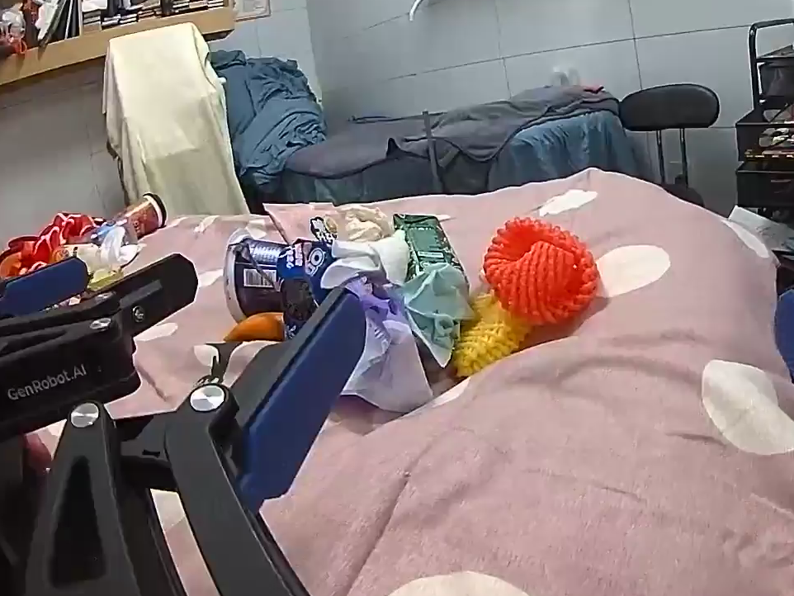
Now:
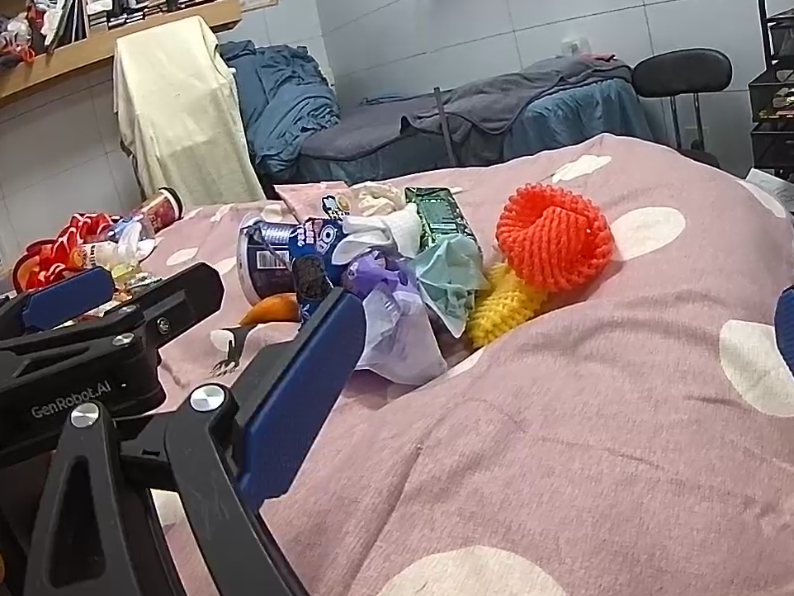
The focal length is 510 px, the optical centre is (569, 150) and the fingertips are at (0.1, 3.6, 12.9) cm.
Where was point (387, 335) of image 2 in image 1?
[375, 362]
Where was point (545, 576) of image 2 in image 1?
out of view
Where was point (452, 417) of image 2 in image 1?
[439, 445]
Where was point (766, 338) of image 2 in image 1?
[747, 378]
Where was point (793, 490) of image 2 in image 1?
[770, 524]
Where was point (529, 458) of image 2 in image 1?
[514, 488]
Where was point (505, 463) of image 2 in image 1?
[491, 492]
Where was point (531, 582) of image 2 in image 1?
out of view
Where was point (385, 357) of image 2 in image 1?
[372, 383]
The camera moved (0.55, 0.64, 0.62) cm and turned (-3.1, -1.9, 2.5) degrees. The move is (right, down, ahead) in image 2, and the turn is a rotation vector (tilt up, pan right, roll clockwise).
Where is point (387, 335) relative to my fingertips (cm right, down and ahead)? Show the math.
Match in image 1: (375, 362)
Lens distortion: too large to triangulate
Depth ≈ 24.5 cm
Right of the camera ≈ -9.7 cm
Down from the camera ≈ 9.8 cm
Offset = (right, down, depth) - fingertips = (-9.7, 9.8, 24.5) - (0.1, 3.6, 12.9) = (-9.8, 6.2, 11.6) cm
Would closing now pinch that exact spot? no
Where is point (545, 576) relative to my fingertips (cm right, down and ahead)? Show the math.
Match in image 1: out of view, so can't triangulate
Depth ≈ 12.4 cm
Right of the camera ≈ -0.8 cm
Down from the camera ≈ 14.1 cm
Offset = (right, down, depth) - fingertips = (-0.8, 14.1, 12.4) - (0.1, 3.6, 12.9) = (-0.9, 10.5, -0.5) cm
Would closing now pinch that exact spot? no
